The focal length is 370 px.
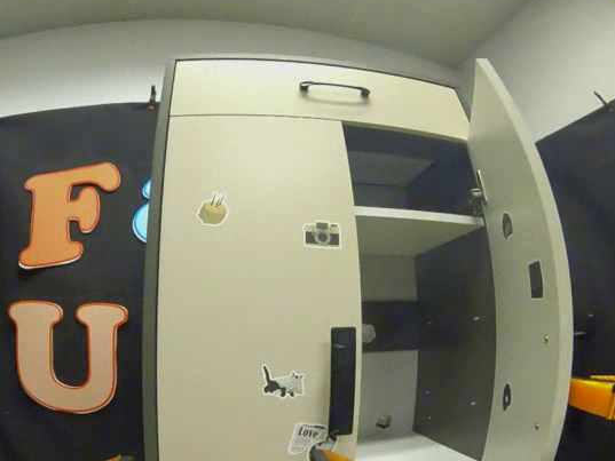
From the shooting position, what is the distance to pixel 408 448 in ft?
1.94

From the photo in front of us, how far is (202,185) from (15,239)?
699 millimetres

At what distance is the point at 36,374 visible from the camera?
66.4 centimetres

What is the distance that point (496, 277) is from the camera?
1.761 ft

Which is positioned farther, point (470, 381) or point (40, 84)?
point (40, 84)

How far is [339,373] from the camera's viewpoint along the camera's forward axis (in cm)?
39.0

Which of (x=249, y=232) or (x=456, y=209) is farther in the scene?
(x=456, y=209)

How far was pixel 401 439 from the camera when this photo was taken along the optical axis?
65.4cm

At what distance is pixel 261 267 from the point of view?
452mm

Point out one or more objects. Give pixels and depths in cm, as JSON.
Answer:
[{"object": "shoe cabinet", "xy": [249, 333], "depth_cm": 42.0}]

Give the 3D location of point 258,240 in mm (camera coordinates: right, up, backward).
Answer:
(-62, -15, -463)

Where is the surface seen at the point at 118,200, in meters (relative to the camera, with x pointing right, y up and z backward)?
(-0.493, 0.106, -0.881)

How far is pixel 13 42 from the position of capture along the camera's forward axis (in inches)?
57.87

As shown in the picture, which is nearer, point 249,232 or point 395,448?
point 249,232

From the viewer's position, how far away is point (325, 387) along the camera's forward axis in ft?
1.36

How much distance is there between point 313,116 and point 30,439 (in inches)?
43.25

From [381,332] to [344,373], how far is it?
40.4 centimetres

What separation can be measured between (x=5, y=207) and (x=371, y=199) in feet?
3.22
